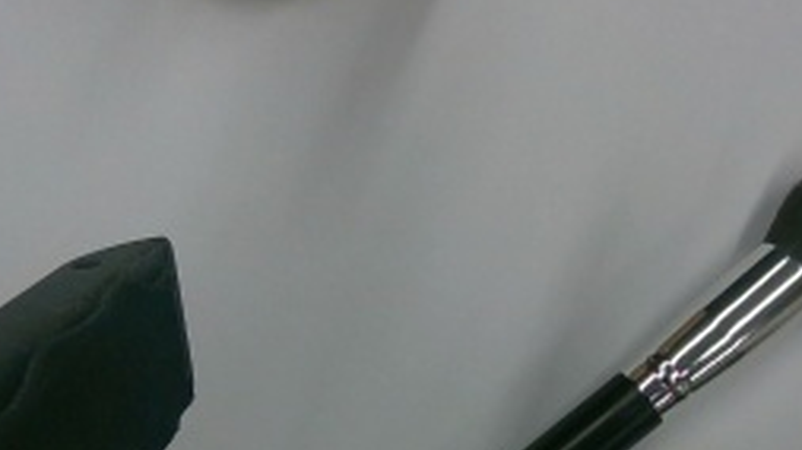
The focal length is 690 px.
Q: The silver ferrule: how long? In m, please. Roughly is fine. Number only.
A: 0.05
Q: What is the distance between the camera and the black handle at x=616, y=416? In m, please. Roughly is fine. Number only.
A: 0.17
